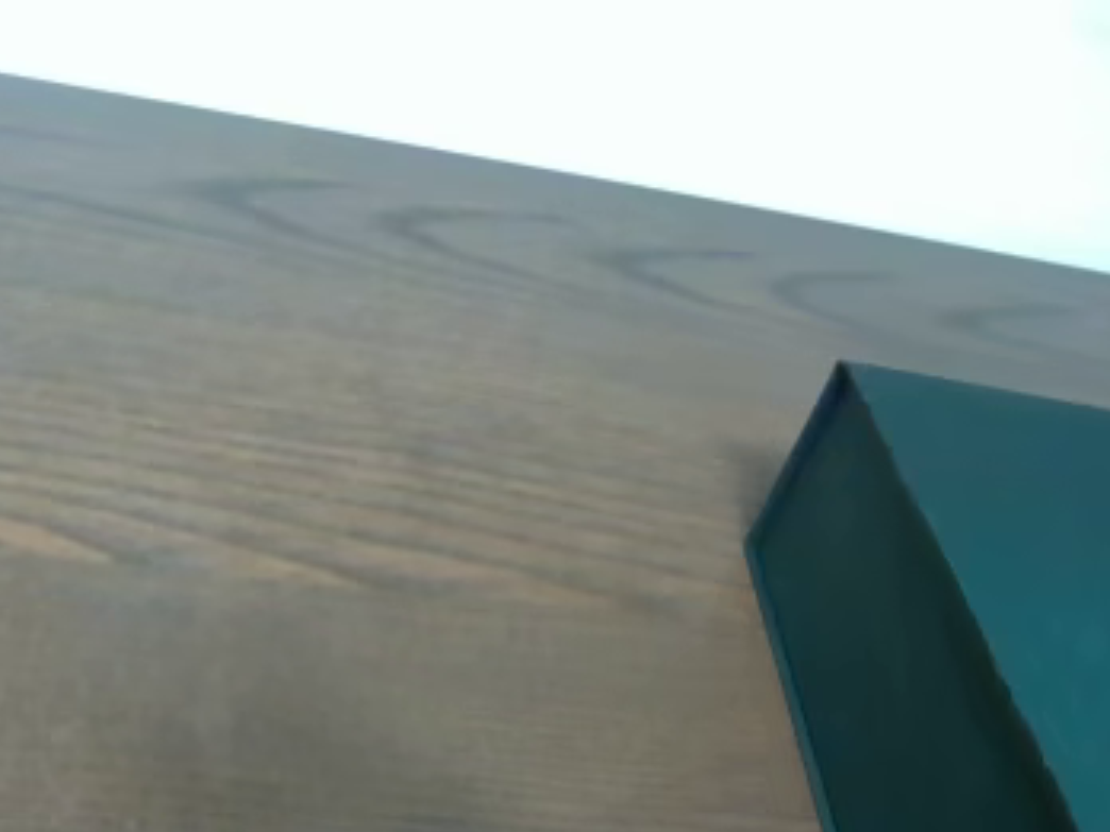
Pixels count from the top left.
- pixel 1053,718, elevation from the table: 85 mm
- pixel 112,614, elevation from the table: 0 mm
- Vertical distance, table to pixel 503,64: 47 mm
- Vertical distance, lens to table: 232 mm
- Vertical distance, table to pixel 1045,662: 85 mm
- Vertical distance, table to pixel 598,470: 0 mm
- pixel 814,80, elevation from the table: 71 mm
